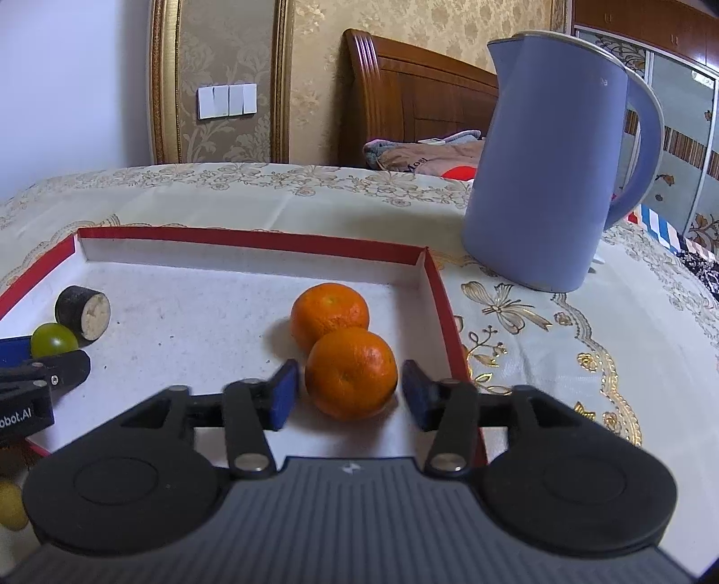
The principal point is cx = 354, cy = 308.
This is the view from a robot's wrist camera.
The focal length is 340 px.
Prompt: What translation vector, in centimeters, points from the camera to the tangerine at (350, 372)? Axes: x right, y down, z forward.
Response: (0.0, 3.3, 12.4)

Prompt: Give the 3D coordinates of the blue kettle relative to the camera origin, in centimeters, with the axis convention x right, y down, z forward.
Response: (16.1, -6.5, 24.6)

